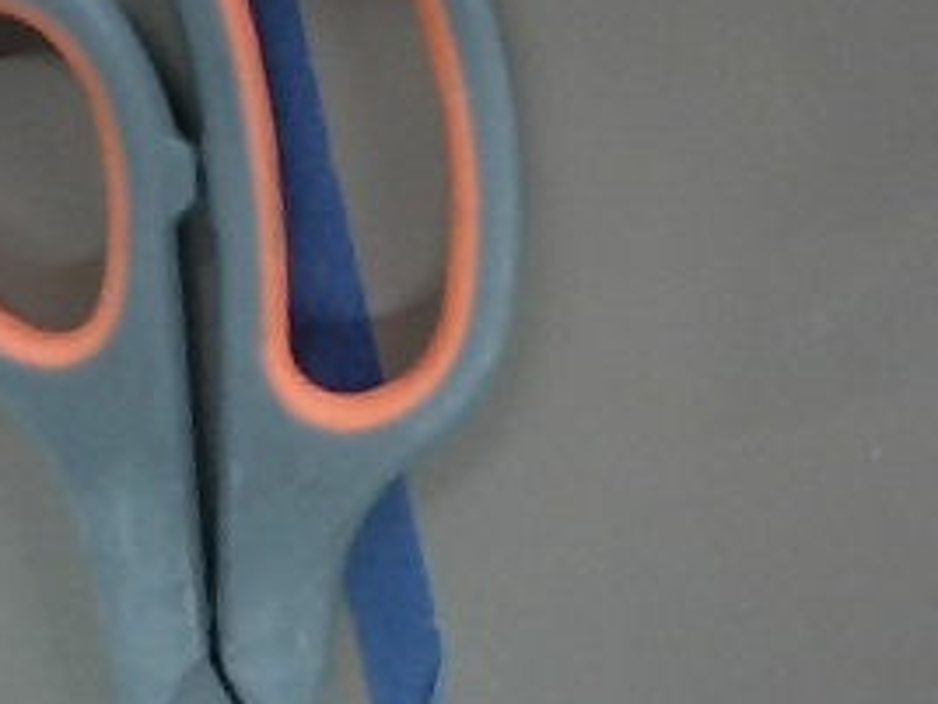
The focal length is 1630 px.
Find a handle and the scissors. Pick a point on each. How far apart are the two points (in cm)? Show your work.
Handle: pixel (316, 453), depth ≈ 18.1 cm
Scissors: pixel (215, 555), depth ≈ 18.8 cm
Gap across the image ≈ 1.7 cm
Depth gap = 18.8 − 18.1 = 0.7 cm
Distance = √(gap across the image² + depth gap²) = √(1.7² + 0.7²) = 1.8 cm
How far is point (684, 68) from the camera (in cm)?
18.5
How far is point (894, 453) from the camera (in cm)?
19.1
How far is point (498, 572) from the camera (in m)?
0.194
